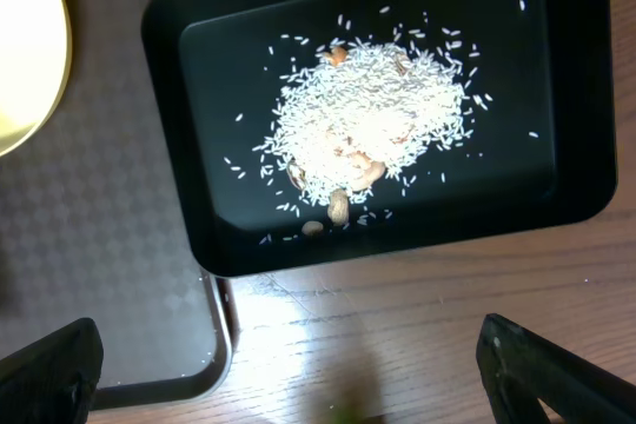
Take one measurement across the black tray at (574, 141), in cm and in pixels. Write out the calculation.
True span ≈ 28.3 cm
Edges: (166, 140), (613, 121)
Span in the image = √((613 − 166)² + (140 − 121)²) = 447 px
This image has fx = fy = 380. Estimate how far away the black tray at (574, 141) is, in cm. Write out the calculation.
Depth = focal length × true span ÷ span in the image = 380 × 28.3 ÷ 447 = 24.1 cm
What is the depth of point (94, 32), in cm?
27.4
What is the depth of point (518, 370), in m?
0.07
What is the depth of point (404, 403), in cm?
31.2
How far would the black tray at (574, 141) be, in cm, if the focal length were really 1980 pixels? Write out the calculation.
Depth = focal length × true span ÷ span in the image = 1980 × 28.3 ÷ 447 = 125.4 cm
